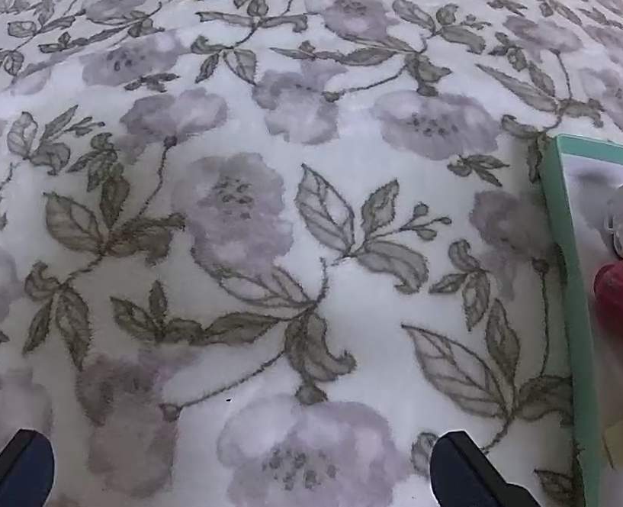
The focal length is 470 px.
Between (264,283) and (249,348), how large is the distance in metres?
0.032

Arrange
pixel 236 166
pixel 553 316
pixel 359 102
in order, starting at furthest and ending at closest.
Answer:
pixel 359 102, pixel 236 166, pixel 553 316

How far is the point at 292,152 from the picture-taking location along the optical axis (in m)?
0.255

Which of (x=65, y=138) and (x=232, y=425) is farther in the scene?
(x=65, y=138)

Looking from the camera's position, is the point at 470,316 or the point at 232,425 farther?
the point at 470,316

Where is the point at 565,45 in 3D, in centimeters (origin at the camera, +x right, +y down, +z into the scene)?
(20.9, -17.0, 31.1)

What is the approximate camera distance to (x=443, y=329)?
0.207 m

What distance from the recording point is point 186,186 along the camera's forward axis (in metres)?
0.244

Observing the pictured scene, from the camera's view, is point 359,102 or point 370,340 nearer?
point 370,340

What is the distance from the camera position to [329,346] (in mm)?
203

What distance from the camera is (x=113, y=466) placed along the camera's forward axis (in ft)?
0.574

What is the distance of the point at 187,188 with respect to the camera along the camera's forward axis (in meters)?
0.244

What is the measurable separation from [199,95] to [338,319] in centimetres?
16.8

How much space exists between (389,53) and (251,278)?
0.604ft

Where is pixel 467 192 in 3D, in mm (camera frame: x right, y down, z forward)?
(85, -34, 242)

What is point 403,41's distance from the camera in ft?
0.994

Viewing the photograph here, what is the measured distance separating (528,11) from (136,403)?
16.12 inches

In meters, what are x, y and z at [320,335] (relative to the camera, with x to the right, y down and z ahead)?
(0.004, 0.036, 0.205)

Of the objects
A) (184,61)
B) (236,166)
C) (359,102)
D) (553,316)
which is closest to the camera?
(553,316)

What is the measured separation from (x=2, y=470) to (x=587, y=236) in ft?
0.889

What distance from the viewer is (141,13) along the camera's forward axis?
0.335 meters

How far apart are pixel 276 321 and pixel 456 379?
0.085 meters

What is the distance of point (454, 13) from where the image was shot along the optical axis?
0.323 metres
